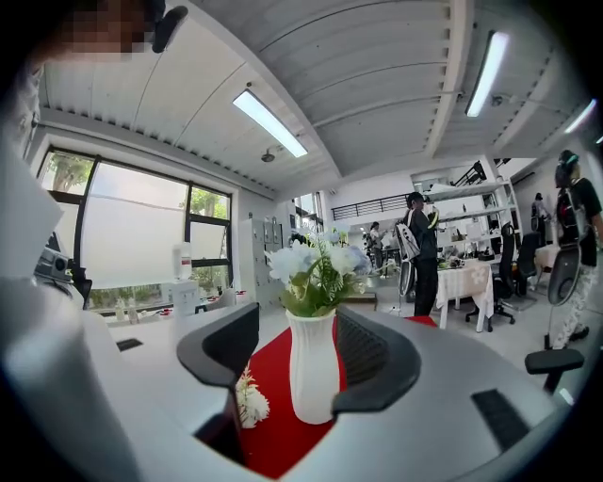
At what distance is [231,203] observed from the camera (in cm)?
302.5

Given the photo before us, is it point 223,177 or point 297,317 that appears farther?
point 223,177

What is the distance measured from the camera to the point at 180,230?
208.7 cm

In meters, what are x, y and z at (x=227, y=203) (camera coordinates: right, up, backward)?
(-1.619, 0.755, -3.003)

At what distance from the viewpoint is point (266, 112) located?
3.896 ft

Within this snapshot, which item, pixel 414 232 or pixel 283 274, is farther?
pixel 414 232

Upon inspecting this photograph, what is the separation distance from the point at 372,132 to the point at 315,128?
1.008 meters

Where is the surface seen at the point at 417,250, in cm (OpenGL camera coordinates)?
(133.3, -15.6, -132.1)

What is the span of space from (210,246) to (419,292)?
11.394 ft

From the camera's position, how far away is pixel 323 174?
10.271 ft

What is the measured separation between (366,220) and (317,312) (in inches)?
337.93

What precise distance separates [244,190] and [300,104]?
7.205ft

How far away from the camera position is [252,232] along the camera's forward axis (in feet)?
8.548

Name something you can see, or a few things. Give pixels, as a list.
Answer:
- vase (312,371)

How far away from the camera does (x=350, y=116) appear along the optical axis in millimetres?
1571

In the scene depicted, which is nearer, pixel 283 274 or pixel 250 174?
pixel 283 274

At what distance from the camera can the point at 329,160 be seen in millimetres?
2335

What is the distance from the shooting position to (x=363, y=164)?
2.726 meters
